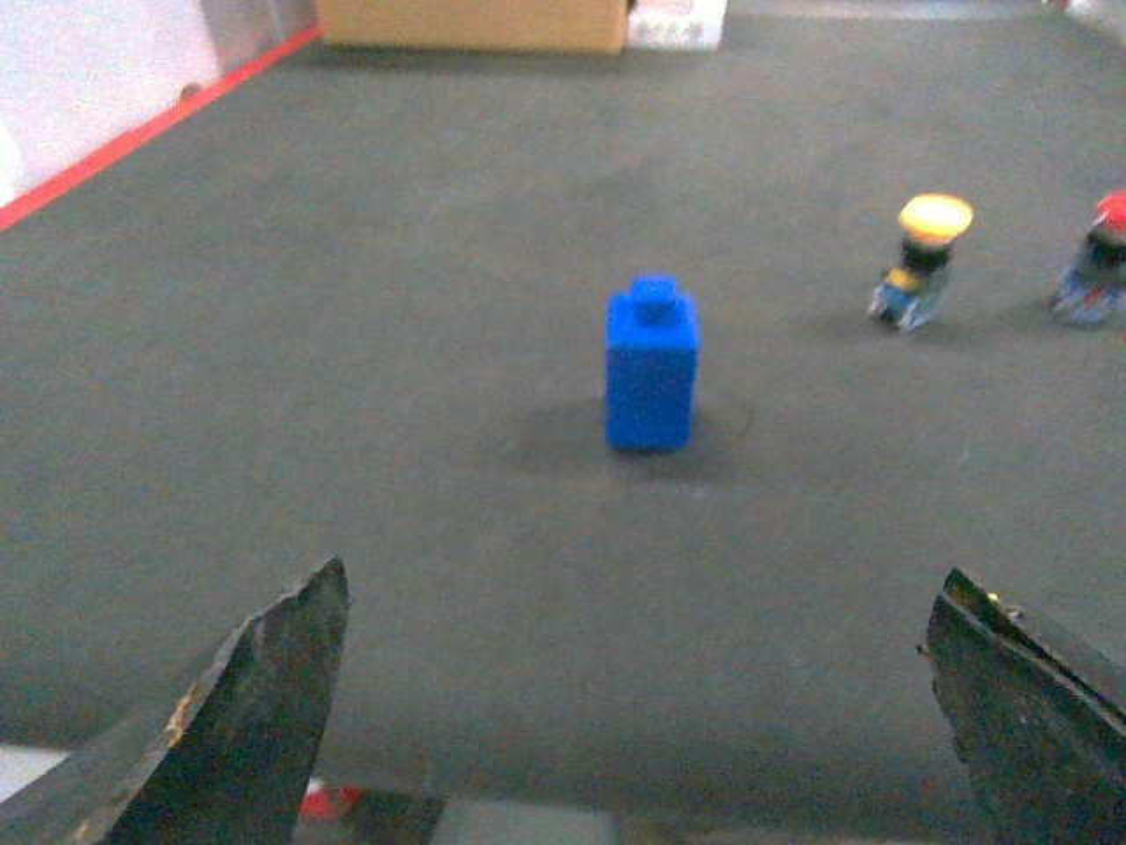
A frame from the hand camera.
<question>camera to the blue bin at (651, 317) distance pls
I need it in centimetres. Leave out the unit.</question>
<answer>35.1</answer>
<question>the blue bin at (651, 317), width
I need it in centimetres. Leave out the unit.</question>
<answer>4.4</answer>
